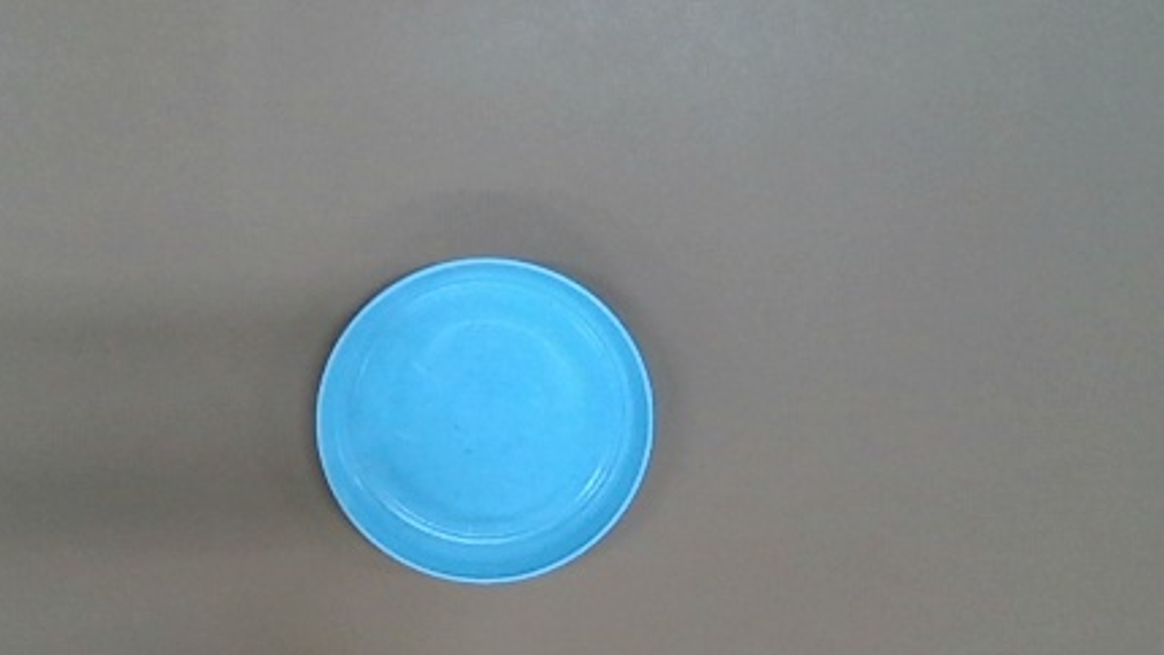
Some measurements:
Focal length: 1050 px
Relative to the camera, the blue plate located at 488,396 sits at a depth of 63 cm.
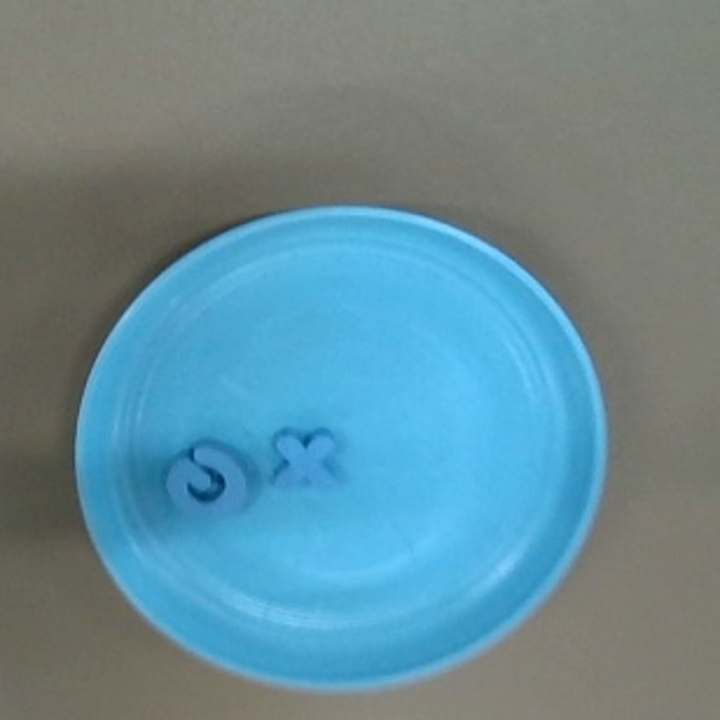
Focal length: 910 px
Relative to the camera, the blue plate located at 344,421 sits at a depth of 35 cm.
